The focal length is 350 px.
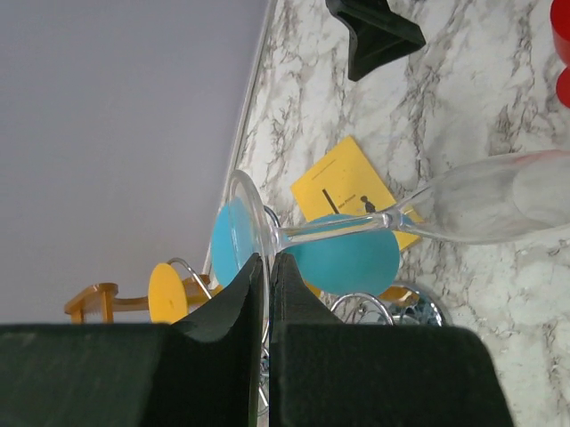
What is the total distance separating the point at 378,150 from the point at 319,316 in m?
0.533

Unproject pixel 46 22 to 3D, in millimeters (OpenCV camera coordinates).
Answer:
(-353, -286, 506)

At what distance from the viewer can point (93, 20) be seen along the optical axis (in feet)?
1.809

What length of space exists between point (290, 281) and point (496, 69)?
528 millimetres

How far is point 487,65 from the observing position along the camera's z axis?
49.3cm

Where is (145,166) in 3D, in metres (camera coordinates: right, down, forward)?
(-0.270, -0.097, 0.659)

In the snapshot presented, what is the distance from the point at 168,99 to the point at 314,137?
0.956ft

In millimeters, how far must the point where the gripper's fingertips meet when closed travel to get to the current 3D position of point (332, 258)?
168

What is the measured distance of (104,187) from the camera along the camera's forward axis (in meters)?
0.609

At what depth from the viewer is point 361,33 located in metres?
0.278

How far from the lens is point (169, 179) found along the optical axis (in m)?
0.702

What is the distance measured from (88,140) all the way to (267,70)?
0.396 m

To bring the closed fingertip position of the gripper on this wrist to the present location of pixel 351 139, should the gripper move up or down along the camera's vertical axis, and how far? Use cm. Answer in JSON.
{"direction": "up", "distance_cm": 15.4}

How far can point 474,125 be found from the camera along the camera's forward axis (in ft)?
1.614

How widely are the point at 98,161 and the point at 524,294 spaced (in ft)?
2.189

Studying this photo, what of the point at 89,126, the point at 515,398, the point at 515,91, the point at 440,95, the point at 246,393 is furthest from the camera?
the point at 89,126

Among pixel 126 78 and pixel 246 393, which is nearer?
pixel 246 393

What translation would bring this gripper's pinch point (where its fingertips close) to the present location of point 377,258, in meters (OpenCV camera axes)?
(0.091, 0.020, 0.181)

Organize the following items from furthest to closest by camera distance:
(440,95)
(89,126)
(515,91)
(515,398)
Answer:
(89,126) → (440,95) → (515,91) → (515,398)

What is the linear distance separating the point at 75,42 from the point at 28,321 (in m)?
0.447

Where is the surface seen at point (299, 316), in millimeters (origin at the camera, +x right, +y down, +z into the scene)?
(3, 23, 81)

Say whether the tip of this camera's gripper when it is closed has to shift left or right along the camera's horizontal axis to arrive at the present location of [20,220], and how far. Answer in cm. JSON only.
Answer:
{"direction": "left", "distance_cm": 39.7}

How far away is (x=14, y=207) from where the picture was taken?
513 millimetres

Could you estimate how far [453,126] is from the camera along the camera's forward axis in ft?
1.669

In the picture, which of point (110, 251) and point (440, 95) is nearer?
point (440, 95)

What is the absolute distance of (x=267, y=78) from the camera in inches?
30.03

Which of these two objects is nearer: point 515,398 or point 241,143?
point 515,398
